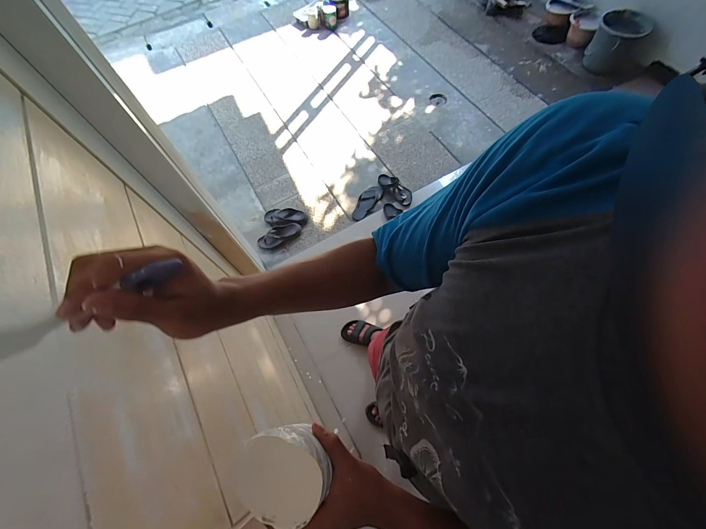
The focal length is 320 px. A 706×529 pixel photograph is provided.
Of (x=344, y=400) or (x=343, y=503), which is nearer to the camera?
(x=343, y=503)

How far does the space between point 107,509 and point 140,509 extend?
0.043 meters

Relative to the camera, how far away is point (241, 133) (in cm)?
233.9

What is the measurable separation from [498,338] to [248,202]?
2.032 metres

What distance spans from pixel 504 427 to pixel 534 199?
0.160 meters

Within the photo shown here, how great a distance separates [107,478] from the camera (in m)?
0.293

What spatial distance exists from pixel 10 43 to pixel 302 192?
1.545 metres

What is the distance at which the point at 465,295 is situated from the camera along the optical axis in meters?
0.258

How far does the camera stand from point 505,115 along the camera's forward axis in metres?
2.275

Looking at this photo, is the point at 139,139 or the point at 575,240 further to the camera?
the point at 139,139

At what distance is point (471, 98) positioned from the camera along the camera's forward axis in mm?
2397

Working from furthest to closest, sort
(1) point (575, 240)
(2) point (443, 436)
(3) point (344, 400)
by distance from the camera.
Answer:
(3) point (344, 400), (2) point (443, 436), (1) point (575, 240)

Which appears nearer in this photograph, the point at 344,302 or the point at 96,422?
the point at 96,422

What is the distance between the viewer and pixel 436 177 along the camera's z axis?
6.683ft

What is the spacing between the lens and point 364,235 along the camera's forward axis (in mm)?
1953

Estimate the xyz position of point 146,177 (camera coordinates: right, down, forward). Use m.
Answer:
(-0.538, -0.226, 0.824)

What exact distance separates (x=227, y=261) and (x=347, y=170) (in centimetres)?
117.6

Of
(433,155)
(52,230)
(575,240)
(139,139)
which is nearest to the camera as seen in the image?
(575,240)

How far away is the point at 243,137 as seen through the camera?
2319 millimetres

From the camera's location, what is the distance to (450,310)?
10.73 inches

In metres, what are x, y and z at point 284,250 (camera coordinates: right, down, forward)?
(-0.405, -0.081, 1.859)

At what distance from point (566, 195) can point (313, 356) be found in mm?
1484

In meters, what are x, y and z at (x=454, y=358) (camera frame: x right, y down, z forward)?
(0.084, 0.078, 0.261)
